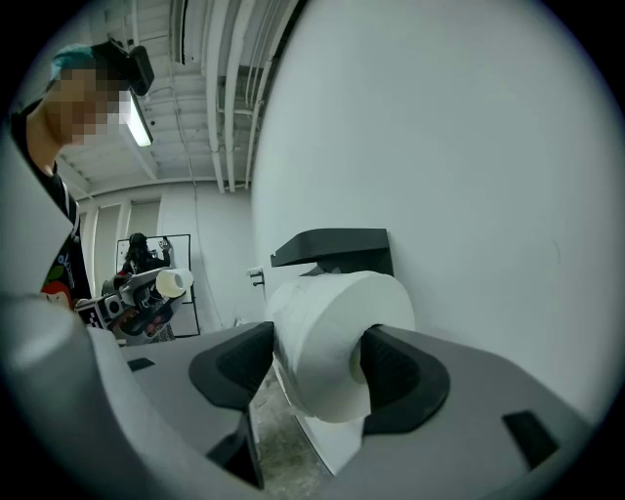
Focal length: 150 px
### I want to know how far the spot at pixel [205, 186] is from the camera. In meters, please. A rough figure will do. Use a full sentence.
The camera's distance to the spot at pixel [205, 186] comes out to 2.52 m.

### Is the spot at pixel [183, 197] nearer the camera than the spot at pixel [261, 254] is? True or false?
false

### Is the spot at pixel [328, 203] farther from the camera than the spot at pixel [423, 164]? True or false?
true

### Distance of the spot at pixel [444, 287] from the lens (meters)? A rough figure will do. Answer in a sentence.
The picture puts the spot at pixel [444, 287] at a depth of 0.11 m.

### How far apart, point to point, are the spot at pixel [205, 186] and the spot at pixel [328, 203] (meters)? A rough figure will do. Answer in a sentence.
The vector from the spot at pixel [205, 186] to the spot at pixel [328, 203] has a length of 3.42 m.

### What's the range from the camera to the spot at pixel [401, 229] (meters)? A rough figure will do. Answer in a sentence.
The spot at pixel [401, 229] appears at a camera distance of 0.15 m.

